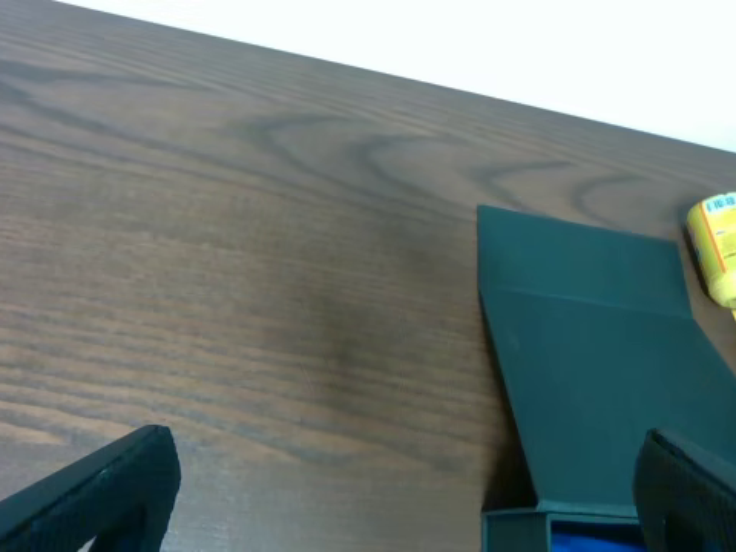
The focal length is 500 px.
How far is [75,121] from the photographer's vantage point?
39.1 centimetres

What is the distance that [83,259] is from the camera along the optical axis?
34.7 cm

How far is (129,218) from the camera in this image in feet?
1.20

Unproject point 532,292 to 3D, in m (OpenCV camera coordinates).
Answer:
(0.135, 0.013, 0.399)

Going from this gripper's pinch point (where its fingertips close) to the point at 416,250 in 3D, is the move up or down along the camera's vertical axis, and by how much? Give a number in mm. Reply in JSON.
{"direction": "up", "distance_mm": 54}

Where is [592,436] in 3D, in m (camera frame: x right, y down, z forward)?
(0.138, 0.099, 0.296)

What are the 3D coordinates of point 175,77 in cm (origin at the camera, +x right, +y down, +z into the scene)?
(-16.0, -16.6, 42.7)

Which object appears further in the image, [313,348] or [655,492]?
[313,348]

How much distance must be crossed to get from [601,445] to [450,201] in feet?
0.74

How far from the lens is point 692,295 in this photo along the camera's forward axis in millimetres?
430

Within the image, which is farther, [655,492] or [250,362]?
[250,362]

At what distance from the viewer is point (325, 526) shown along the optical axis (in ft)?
0.99

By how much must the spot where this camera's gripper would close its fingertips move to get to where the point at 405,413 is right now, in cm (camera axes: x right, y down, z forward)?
(2.0, 6.0, 24.5)

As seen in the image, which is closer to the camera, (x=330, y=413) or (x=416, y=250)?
(x=330, y=413)

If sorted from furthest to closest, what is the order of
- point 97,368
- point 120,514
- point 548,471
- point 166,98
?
point 166,98 > point 97,368 > point 548,471 > point 120,514

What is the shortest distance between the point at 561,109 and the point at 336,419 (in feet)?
1.29

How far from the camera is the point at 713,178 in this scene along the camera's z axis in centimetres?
50.3

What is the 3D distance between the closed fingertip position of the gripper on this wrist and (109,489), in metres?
0.05

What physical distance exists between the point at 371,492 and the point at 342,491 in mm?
19

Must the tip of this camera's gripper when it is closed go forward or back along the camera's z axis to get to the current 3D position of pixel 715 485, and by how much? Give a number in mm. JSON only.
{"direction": "back", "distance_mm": 27}

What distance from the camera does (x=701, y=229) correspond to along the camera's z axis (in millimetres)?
431

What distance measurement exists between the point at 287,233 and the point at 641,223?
12.98 inches

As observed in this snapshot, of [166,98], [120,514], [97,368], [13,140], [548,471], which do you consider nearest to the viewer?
[120,514]

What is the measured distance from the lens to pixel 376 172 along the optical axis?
423 millimetres

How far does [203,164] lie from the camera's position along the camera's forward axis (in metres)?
0.40

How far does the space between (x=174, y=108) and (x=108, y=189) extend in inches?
3.53

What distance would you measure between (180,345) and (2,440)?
105 mm
